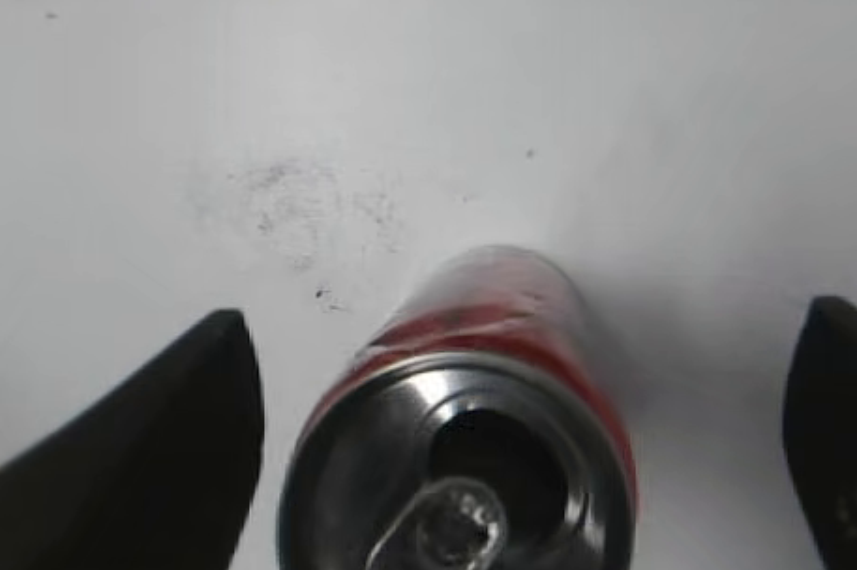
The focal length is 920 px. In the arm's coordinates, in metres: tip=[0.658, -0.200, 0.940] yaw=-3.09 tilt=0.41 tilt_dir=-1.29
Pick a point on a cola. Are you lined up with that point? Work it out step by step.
Cola: at (456, 482)
Where the gripper would land: (538, 354)
Gap right in the image ≈ -0.012 m
Gap up in the image ≈ -0.017 m
Image right, in the arm's axes = (cos(yaw), sin(yaw)) = (cos(-3.09), sin(-3.09)) = (-0.999, -0.052)
Image up, in the arm's axes = (-sin(yaw), cos(yaw)) = (0.052, -0.999)
Move = gap right * image right + gap up * image up = -0.012 * (-0.999, -0.052) + (-0.017) * (0.052, -0.999) = (0.011, 0.018) m
New position = tip + move = (0.658, -0.200) + (0.011, 0.018) = (0.669, -0.182) m
Length of the move = sqrt(0.011^2 + 0.018^2) = 0.021 m
Lined up (within 0.02 m)? 0.021 >= 0.02, so no
